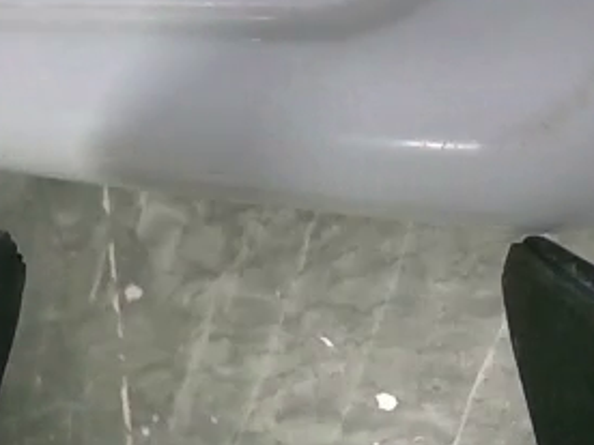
Q1. How far into the scene is point (x=145, y=104), counting from the camera? I need it in inches. Reply in plain English.
A1. The picture puts point (x=145, y=104) at a depth of 5.9 in.

Q2. Can you tell how far point (x=237, y=390) is from the camera? I need it in inches. Reply in plain English.
A2. Looking through the camera, point (x=237, y=390) is about 13.2 in away.

Q3. Give me the direct distance from point (x=35, y=50) to point (x=300, y=428). I need it in inches. Reply in plain English.
A3. Point (x=300, y=428) lies at a distance from point (x=35, y=50) of about 8.2 in.

Q4. What's the camera's distance to point (x=263, y=104)? I need it in inches. Reply in plain English.
A4. In camera coordinates, point (x=263, y=104) has a depth of 5.5 in.

Q5. Let me know the depth of point (x=584, y=211). I need it in inches. Reply in plain English.
A5. From where the picture was taken, point (x=584, y=211) is about 5.1 in away.

Q6. Please tell me the depth of point (x=586, y=235) as seen from the camera. I need it in inches. Reply in plain English.
A6. The estimated depth of point (x=586, y=235) from the camera is 10.4 in.

Q7. Let me know whether point (x=35, y=50) is farther from the camera than 10 in. Write 1 for yes and 0 for no.
A7. 0

